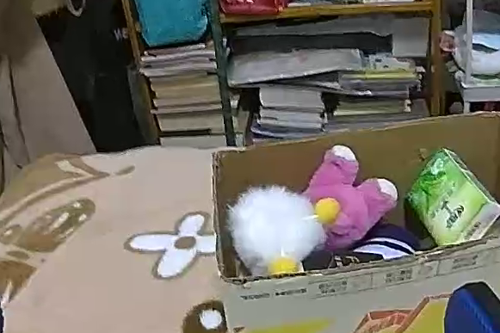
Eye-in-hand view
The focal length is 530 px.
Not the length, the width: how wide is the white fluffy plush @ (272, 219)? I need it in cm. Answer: 5.3cm
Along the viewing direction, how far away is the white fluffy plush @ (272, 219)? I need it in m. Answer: 0.320m
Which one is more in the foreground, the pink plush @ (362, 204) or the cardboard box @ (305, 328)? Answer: The cardboard box
